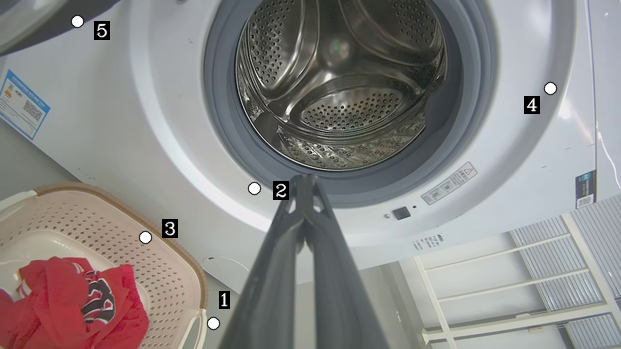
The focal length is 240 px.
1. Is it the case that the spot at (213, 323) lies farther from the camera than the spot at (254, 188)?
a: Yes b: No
a
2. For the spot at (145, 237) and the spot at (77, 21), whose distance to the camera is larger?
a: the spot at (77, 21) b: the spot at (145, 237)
b
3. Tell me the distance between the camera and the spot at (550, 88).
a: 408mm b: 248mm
b
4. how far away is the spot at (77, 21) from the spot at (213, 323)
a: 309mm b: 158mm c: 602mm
c
